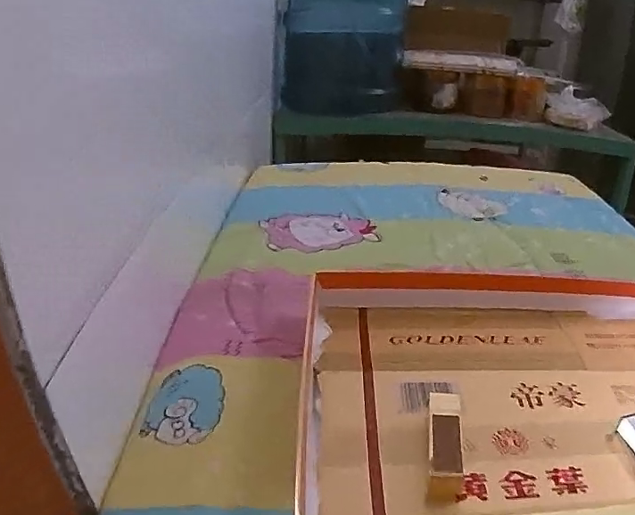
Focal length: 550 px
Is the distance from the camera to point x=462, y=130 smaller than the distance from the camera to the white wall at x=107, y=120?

no

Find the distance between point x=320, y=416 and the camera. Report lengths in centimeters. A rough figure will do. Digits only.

30

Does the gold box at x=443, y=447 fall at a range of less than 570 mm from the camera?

yes

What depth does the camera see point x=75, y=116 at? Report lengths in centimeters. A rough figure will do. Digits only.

26

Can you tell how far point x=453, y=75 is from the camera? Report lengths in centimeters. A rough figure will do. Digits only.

114

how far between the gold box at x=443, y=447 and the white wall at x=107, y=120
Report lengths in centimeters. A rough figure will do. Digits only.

26

